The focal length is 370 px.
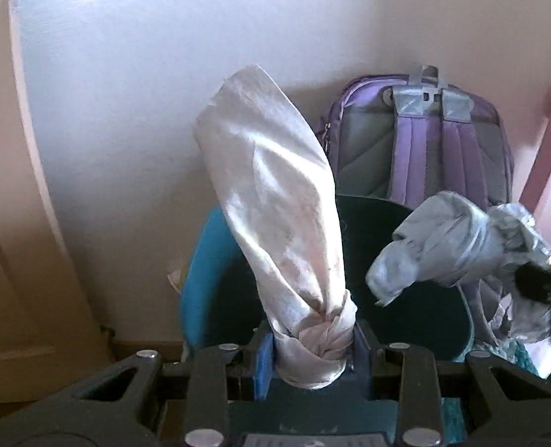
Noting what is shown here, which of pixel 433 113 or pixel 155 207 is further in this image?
pixel 155 207

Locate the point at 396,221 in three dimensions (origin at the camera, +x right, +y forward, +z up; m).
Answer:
(0.128, 0.383, 0.003)

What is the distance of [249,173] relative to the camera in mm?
140

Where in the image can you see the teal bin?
(213,287)

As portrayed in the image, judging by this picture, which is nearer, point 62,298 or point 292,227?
point 292,227

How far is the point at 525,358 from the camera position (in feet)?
1.71

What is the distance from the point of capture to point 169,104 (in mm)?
556

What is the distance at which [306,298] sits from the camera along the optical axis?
13.9 cm

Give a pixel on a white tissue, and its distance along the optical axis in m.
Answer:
(285, 233), 0.139 m

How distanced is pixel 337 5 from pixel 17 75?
478mm

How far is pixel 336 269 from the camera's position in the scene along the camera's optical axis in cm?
13.8

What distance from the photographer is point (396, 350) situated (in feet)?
0.31

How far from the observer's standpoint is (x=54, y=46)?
1.531ft

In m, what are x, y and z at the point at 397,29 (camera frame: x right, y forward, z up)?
(0.184, 0.506, 0.308)

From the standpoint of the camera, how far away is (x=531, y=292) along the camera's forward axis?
5.99 inches

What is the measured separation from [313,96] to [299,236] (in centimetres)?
47.9

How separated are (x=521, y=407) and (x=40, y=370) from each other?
38.11 inches

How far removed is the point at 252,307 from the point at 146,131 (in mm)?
337
